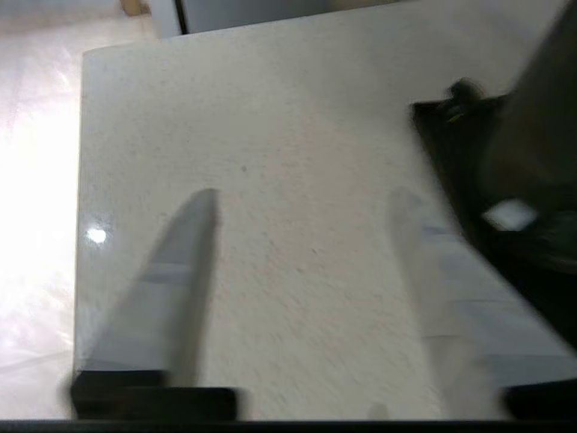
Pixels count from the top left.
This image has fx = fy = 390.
> Checking: how far is the spot at pixel (x=512, y=116) from my camera right now?
268 millimeters
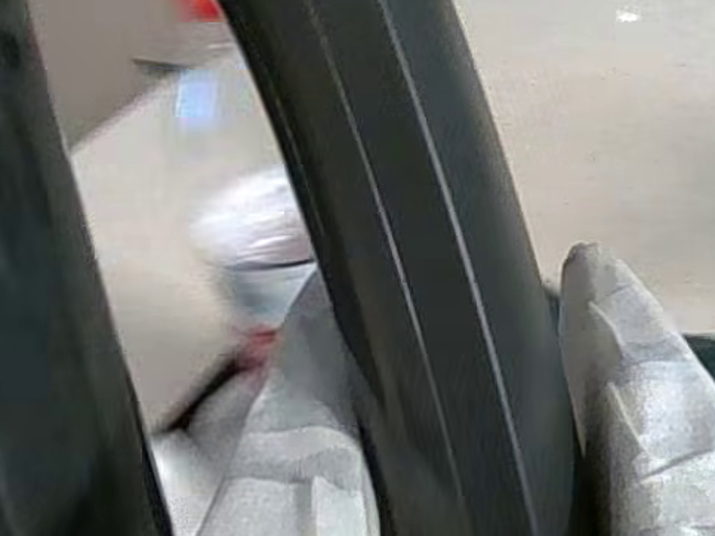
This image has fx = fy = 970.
> Checking: how far is the spot at pixel (x=604, y=206) from my camera right now?
492 millimeters
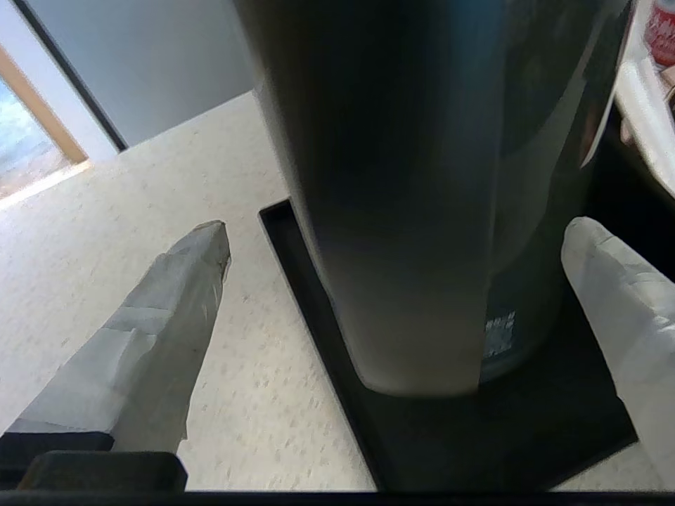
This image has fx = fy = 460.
> Checking: how far is the spot at pixel (x=112, y=173) from my camera right now?
456 millimeters
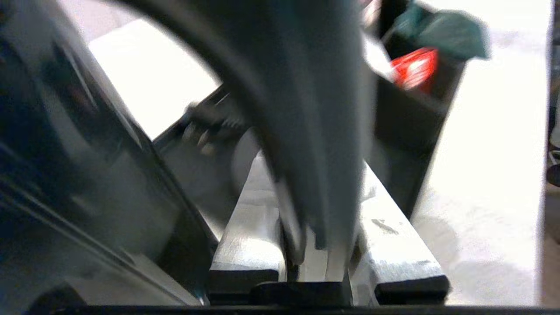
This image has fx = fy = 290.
> Checking: how far is the spot at pixel (x=383, y=69) from my camera right now?
263 millimeters
